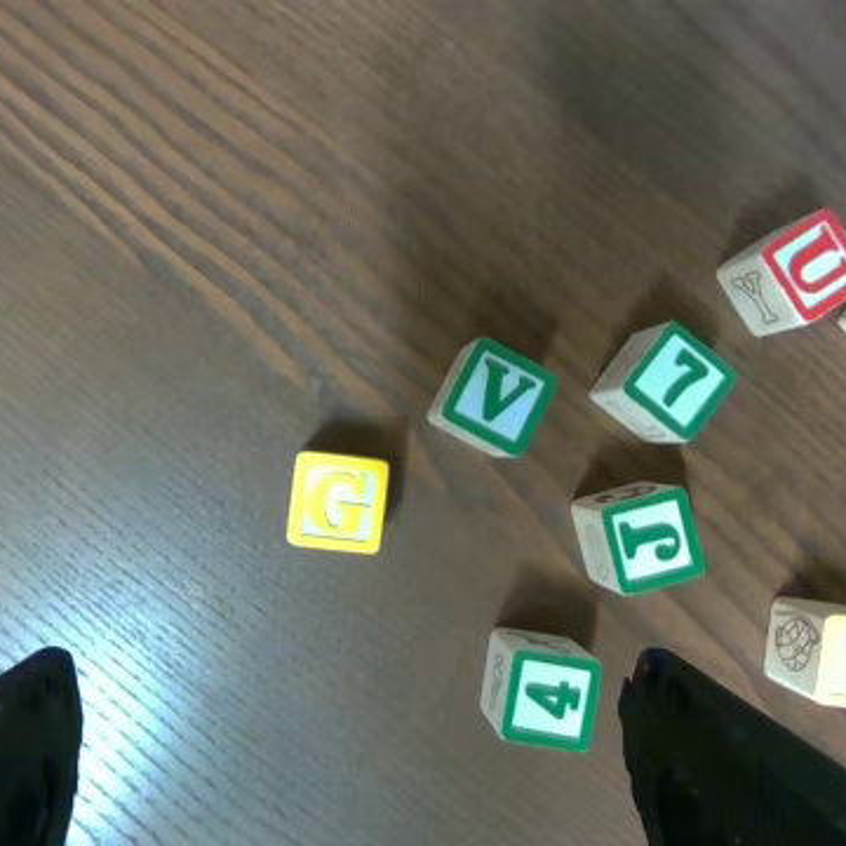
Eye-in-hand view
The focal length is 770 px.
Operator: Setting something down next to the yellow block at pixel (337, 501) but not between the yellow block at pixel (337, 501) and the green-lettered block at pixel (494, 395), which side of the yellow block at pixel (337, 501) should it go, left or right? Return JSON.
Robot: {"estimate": "left"}
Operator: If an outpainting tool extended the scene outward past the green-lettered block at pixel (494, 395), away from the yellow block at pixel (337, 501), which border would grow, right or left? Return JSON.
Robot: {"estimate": "right"}
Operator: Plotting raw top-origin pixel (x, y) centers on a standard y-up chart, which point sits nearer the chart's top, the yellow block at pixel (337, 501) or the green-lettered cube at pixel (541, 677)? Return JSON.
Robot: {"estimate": "the green-lettered cube"}
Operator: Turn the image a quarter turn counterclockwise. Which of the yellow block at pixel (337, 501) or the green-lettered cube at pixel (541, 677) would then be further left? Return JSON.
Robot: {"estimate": "the yellow block"}
